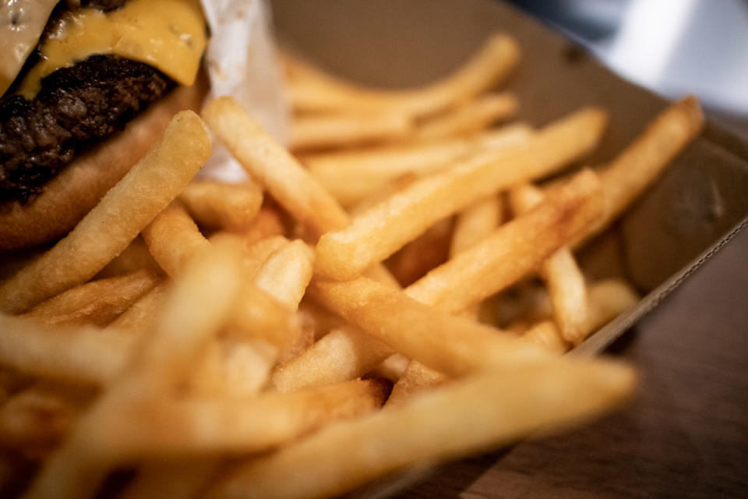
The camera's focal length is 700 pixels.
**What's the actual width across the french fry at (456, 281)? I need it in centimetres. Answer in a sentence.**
The span of the french fry at (456, 281) from edge to edge is 1.1 centimetres.

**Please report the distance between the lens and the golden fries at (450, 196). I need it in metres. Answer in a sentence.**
The golden fries at (450, 196) has a depth from the camera of 0.165 metres.

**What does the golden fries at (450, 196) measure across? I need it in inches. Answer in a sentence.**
From the image, the width of the golden fries at (450, 196) is estimated at 0.4 inches.

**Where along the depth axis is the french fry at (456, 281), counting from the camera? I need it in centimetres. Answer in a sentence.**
The french fry at (456, 281) appears at a camera distance of 15.3 centimetres.

